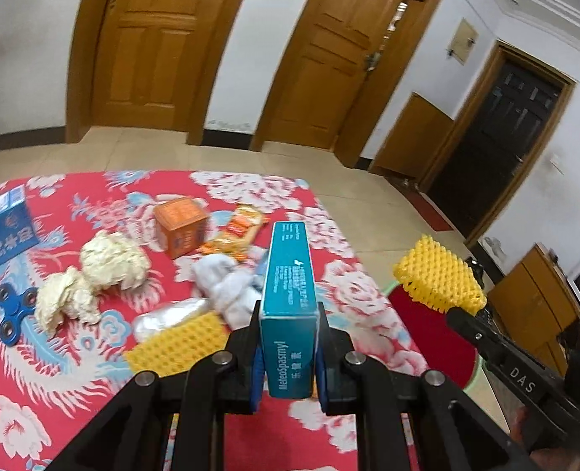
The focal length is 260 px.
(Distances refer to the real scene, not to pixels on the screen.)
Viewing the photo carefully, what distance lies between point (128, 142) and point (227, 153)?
27.01 inches

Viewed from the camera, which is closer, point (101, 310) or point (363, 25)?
point (101, 310)

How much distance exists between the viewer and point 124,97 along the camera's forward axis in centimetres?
133.6

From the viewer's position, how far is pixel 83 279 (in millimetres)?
173

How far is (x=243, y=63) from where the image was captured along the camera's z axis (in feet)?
4.26

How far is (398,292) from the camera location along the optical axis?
43.6 cm

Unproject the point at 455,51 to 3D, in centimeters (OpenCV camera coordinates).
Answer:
(145.8, -165.2, 150.0)

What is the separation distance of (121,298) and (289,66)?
5.471ft

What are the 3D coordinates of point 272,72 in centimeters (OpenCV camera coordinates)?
(-11.3, -103.1, 140.2)

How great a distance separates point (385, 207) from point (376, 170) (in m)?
0.61

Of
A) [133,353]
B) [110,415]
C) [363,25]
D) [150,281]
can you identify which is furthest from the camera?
[363,25]

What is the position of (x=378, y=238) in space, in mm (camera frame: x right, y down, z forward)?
(541, 16, 1528)

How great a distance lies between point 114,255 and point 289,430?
0.697 feet

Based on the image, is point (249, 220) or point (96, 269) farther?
point (249, 220)

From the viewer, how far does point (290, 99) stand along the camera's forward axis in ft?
5.95

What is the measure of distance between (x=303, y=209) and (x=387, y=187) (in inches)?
80.74

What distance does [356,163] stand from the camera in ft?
7.20

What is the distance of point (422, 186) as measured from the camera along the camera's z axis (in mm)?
2531

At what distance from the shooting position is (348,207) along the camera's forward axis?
166.4 centimetres

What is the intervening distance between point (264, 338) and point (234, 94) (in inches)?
65.91

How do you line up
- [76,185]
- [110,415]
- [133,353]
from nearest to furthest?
[110,415] < [133,353] < [76,185]

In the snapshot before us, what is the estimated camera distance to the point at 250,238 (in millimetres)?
304

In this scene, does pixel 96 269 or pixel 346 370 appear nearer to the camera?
pixel 346 370
